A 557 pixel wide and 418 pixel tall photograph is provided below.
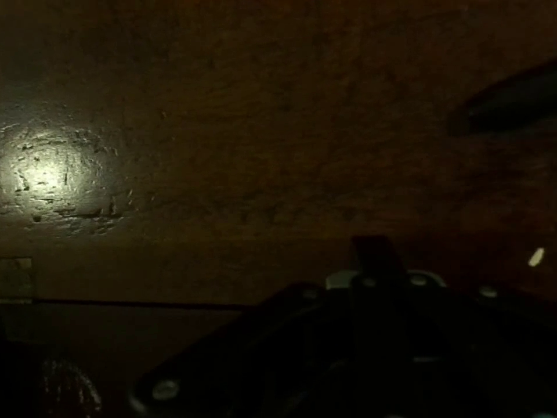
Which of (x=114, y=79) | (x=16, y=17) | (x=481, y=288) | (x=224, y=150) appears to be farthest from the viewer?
(x=16, y=17)

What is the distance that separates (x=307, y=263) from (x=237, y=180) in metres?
0.062

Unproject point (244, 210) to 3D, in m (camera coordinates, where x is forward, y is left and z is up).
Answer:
(0.242, 0.019, -0.001)

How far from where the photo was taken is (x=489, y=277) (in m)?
0.190

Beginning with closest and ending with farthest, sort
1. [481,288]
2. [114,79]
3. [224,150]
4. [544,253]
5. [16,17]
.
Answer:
[481,288], [544,253], [224,150], [114,79], [16,17]

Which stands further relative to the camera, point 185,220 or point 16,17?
point 16,17

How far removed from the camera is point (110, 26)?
27.8 centimetres

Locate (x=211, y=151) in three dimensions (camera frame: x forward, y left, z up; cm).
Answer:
(25.0, 3.9, 3.3)

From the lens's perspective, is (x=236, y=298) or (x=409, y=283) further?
(x=236, y=298)

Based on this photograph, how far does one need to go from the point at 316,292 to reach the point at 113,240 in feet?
0.679

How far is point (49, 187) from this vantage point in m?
0.311

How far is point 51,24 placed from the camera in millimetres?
300

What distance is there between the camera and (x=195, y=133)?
0.834 ft

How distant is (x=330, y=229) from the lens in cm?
22.0

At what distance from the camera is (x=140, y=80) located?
0.270 metres

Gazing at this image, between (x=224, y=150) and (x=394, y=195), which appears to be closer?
(x=394, y=195)

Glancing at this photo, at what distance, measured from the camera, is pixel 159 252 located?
0.271 metres

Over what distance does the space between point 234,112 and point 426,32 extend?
0.108 metres

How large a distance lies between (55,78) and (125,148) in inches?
3.11

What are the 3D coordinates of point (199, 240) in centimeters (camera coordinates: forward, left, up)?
(25.7, 4.7, -1.9)

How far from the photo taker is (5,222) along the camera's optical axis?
0.334 m

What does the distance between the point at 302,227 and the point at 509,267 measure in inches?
3.95
